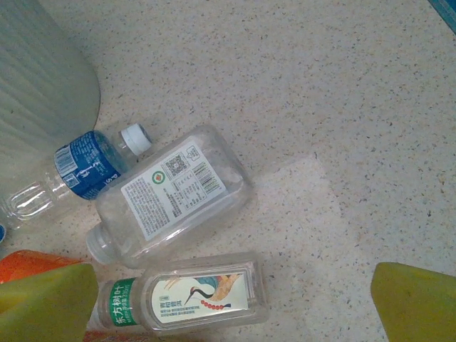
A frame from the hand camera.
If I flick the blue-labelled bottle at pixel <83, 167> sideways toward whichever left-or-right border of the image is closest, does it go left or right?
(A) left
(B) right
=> A
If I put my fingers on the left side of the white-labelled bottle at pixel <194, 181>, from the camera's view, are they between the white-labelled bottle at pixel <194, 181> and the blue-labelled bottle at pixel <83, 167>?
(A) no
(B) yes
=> B
